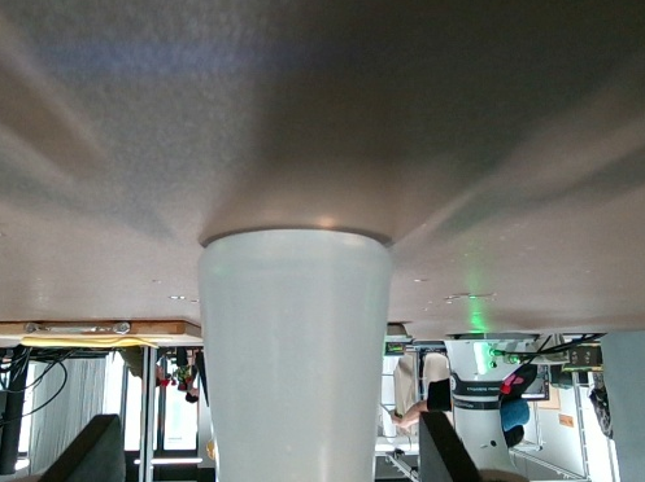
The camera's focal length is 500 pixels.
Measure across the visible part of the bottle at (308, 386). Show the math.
Physical span ≈ 6.1 cm
Edges: (208, 386), (379, 386)
Apparent span = 379 - 208 = 171 px
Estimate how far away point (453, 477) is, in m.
0.114
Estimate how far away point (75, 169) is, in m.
0.105
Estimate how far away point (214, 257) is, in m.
0.175
